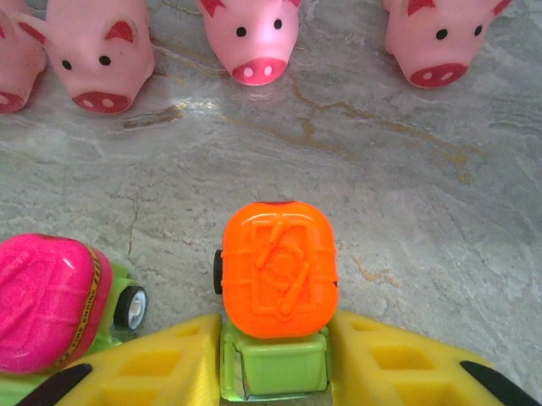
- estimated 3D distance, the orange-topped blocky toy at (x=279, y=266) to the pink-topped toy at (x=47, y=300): 5 cm
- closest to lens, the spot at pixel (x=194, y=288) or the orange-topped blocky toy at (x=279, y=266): The orange-topped blocky toy at (x=279, y=266)
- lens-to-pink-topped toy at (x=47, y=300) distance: 7 cm
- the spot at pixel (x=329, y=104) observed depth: 12 cm
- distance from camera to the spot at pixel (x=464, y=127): 11 cm
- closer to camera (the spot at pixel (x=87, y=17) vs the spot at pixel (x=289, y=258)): The spot at pixel (x=289, y=258)
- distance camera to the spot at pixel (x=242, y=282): 7 cm
